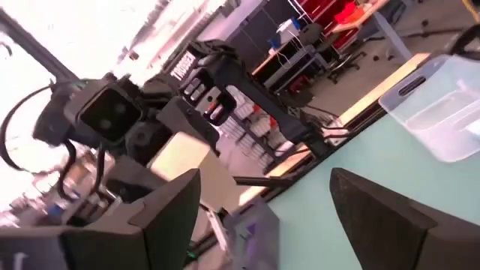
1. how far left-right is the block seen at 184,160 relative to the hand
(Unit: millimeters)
48 mm to the left
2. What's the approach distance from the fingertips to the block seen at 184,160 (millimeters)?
49 mm
